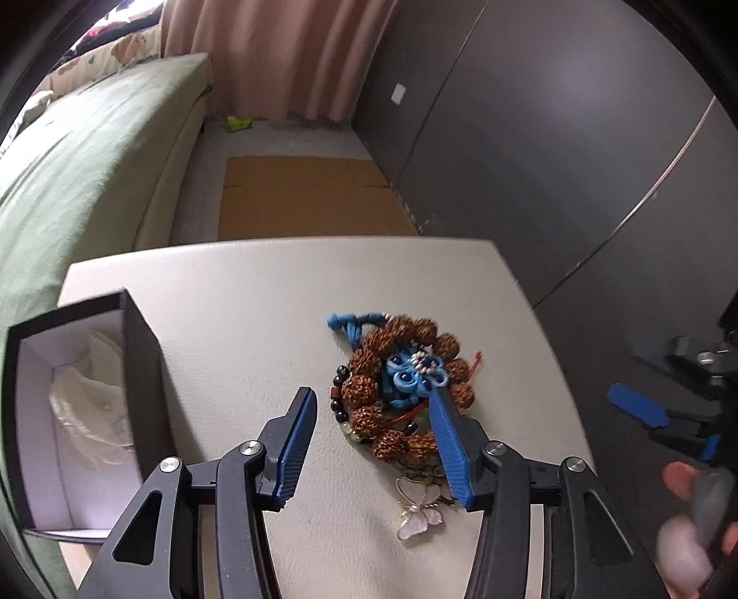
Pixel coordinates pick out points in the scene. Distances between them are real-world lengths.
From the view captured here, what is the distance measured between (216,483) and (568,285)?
25.83 inches

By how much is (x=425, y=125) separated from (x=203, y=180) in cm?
83.6

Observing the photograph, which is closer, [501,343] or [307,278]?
[307,278]

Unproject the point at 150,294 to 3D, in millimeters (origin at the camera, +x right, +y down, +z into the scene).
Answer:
(-156, -18, 155)

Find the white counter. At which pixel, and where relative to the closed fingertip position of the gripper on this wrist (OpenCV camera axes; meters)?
(231, 286), offset (-0.097, -0.058, 0.050)

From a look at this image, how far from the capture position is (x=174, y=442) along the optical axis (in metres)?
0.119

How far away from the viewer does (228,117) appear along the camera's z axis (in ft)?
3.345

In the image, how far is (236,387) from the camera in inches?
5.88

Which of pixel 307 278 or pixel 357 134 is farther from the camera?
pixel 357 134

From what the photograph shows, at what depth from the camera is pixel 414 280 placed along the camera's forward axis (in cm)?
23.4

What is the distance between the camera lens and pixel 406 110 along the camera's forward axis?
899 millimetres

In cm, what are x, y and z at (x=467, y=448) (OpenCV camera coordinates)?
(2.9, 3.9, 7.6)

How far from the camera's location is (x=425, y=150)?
0.864 meters

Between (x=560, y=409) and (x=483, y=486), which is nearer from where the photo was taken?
(x=483, y=486)

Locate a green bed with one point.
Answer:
[69, 184]

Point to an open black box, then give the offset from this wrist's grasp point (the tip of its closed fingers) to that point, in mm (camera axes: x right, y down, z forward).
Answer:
[134,383], offset (-100, -8, -43)

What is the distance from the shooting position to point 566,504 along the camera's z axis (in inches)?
1.91

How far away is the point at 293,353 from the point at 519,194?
0.664 metres

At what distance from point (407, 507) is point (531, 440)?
116mm

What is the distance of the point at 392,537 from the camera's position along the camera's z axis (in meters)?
0.129
